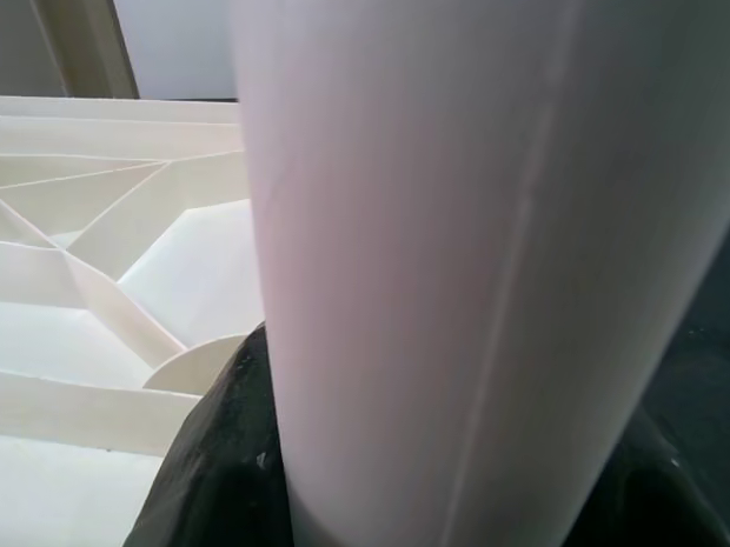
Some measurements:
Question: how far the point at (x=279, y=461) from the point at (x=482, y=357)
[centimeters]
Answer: About 2.9 cm apart.

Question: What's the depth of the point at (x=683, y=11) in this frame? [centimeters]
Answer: It's about 3.7 cm away.

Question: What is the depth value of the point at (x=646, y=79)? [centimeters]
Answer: Maybe 4.0 cm.

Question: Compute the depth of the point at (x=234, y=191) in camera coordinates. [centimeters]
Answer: Somewhere near 29.4 cm.

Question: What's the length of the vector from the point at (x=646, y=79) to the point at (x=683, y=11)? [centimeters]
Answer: Best guess: 0.5 cm.

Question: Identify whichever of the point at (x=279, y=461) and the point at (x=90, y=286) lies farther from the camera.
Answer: The point at (x=90, y=286) is further away.

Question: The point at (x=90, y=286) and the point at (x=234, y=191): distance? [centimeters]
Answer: Somewhere around 11.2 cm.

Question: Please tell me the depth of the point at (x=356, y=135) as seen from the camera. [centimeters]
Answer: It's 4.5 cm away.

